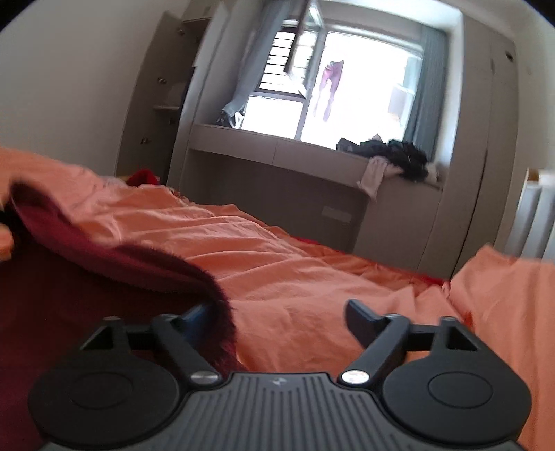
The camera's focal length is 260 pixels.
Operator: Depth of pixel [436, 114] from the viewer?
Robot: Its depth is about 166cm.
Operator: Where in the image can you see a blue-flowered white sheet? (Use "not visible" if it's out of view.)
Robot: not visible
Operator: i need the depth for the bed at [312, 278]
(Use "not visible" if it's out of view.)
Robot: Roughly 47cm from the viewpoint.
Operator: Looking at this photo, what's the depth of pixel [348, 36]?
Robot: 189cm, roughly.
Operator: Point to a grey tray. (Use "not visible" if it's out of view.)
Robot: not visible
